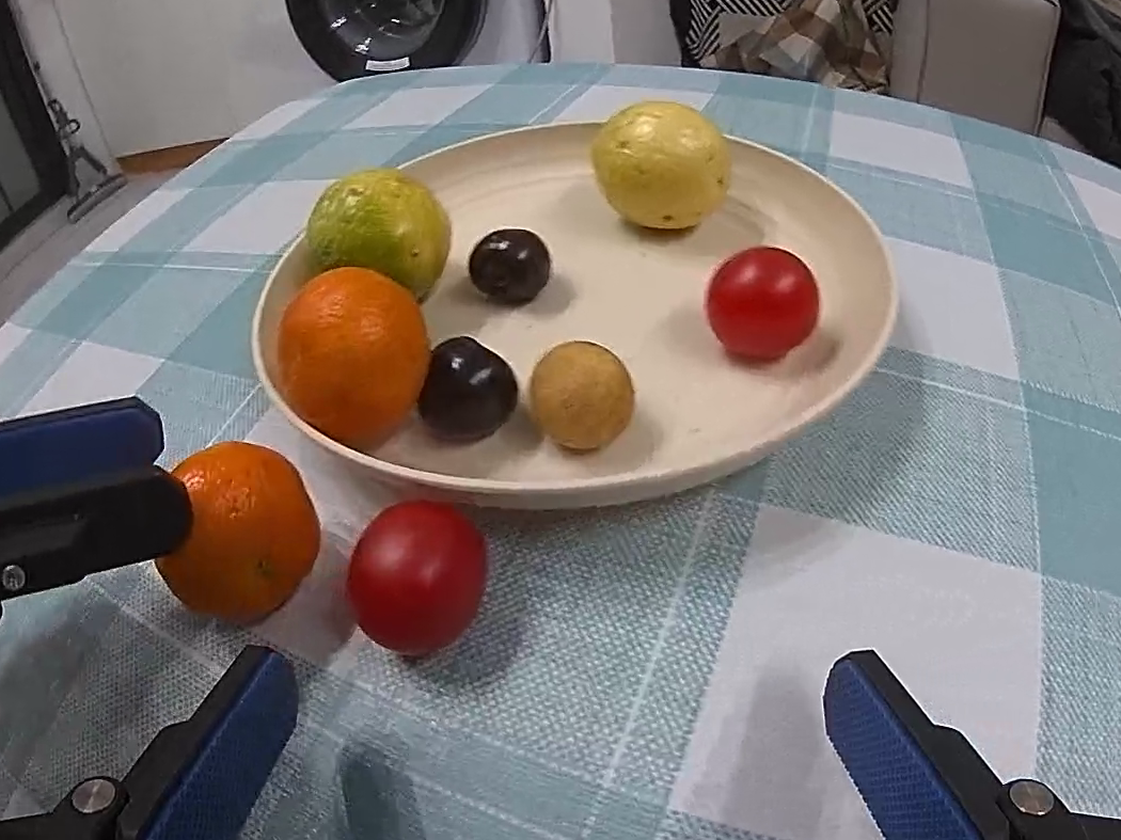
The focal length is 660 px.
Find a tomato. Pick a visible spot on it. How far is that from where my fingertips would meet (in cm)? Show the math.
Where the fingertips would meet: pixel (565, 658), depth ≈ 12.9 cm
Tomato: pixel (419, 561), depth ≈ 12.3 cm
Ahead = object depth - fingertip depth = 12.3 - 12.9 = -0.6 cm
Right of the fingertips ≈ -2.8 cm
Down from the fingertips ≈ -2.0 cm
Distance = √(ahead² + right² + down²) = √((-0.6)² + (-2.8)² + (-2.0)²) = 3.5 cm
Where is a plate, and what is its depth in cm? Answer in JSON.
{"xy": [626, 287], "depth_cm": 20.7}
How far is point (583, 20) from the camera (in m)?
0.982
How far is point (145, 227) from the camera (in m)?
0.326
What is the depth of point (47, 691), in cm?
13.6
